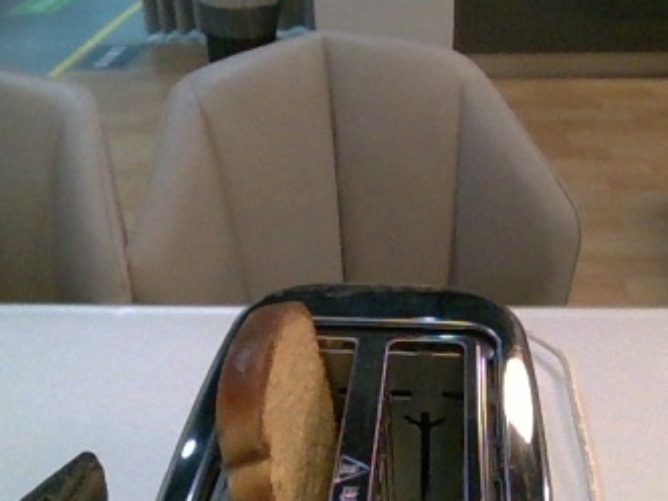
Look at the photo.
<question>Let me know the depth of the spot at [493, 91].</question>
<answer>91.8 cm</answer>
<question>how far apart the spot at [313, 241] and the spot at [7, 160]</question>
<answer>34.3 cm</answer>
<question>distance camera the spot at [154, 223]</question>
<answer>82.1 cm</answer>
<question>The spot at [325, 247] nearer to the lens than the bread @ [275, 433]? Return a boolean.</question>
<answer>False</answer>
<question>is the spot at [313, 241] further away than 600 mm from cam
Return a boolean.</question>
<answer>True</answer>
